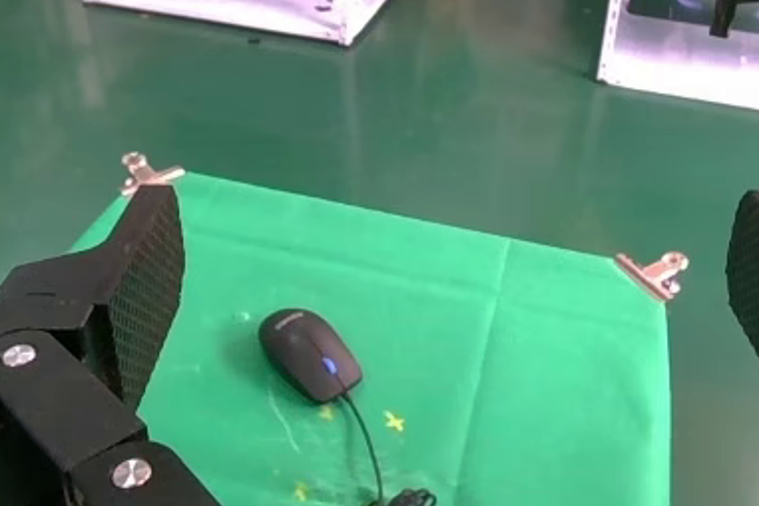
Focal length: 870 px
So how far away from us is the mouse at (309, 355) in this picture in centimeters? Just the number. Answer: 71.8
what length is the mouse at (309, 355)
I need it in centimeters. Just the number. Answer: 9.0
how wide the mouse at (309, 355) is in centimeters? Just the number. Answer: 5.5
